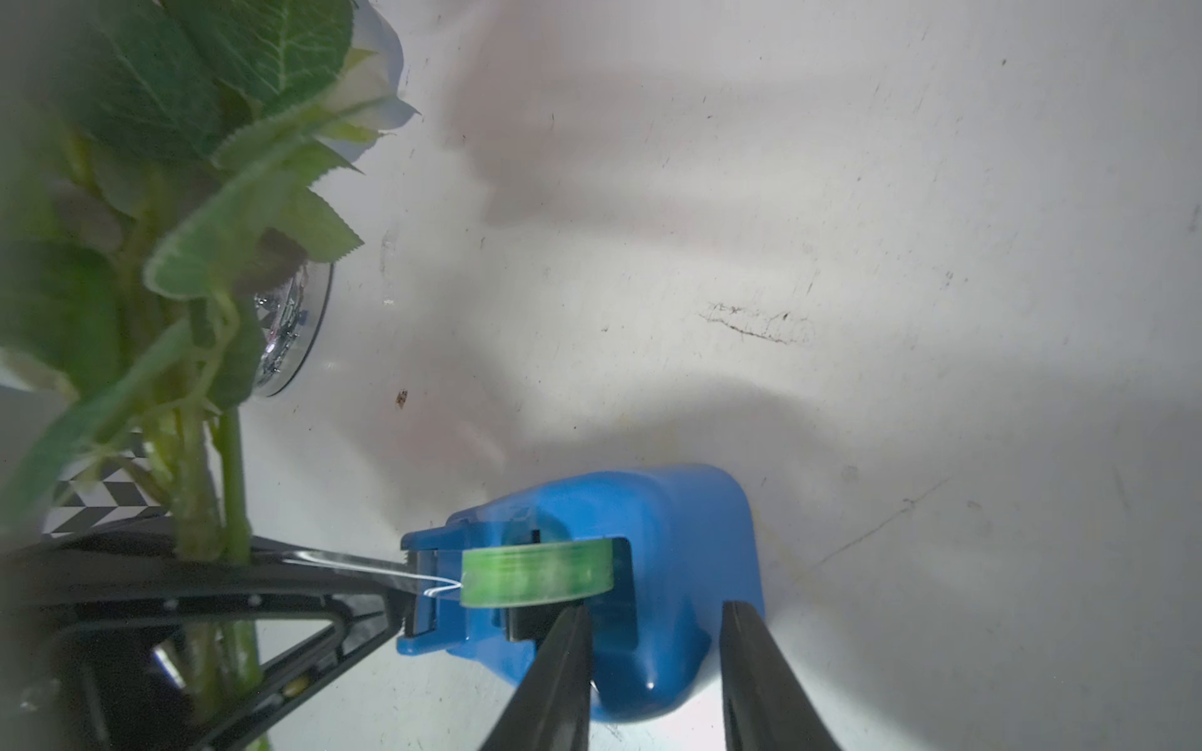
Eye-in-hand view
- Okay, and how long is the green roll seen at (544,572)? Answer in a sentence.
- At full length, the green roll seen at (544,572) measures close to 0.033 m.
